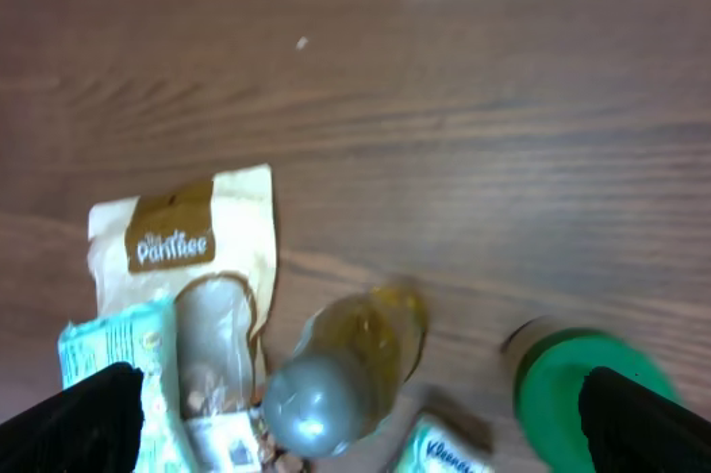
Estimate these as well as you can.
Am I, at my fingertips, closer than 10cm to the brown-and-cream snack pouch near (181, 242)?
No

left or right for the green-lidded jar near (554, 350)
right

sideways move needed to align with the teal packet near (130, 337)? Measure in cm. Leave out the unit. Use signs: + is left.
+14.9

How far to go forward till I'm level with the teal packet near (130, 337)? Measure in cm. Leave out the unit.
14.2

